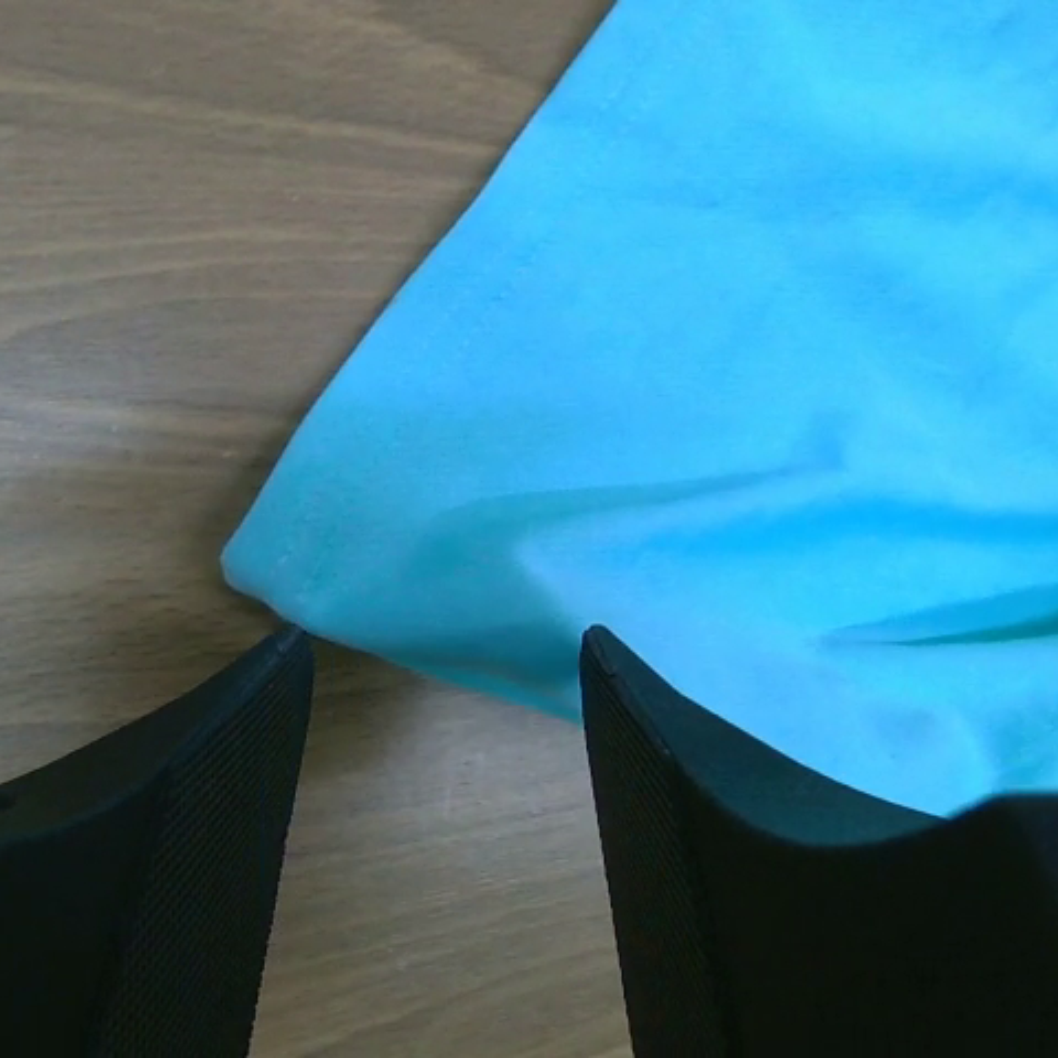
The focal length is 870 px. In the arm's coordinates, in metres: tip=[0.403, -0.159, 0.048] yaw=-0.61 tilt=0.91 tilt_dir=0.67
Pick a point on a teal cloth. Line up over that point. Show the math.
Teal cloth: at (776, 380)
Spot straight below the gripper: (414, 637)
Gap right in the image ≈ 0.092 m
Gap up in the image ≈ 0.055 m
Image right, in the arm's axes = (cos(yaw), sin(yaw)) = (cos(-0.61), sin(-0.61)) = (0.820, -0.573)
Image up, in the arm's axes = (-sin(yaw), cos(yaw)) = (0.573, 0.820)
Move = gap right × image right + gap up × image up = 0.092 × (0.820, -0.573) + 0.055 × (0.573, 0.820) = (0.107, -0.008) m
Goal = tip + move = (0.403, -0.159) + (0.107, -0.008) = (0.510, -0.167) m
Distance to move = √(0.107² + (-0.008)²) = 0.107 m
Already lined up (within 0.02 m)? 0.107 ≥ 0.02, so no
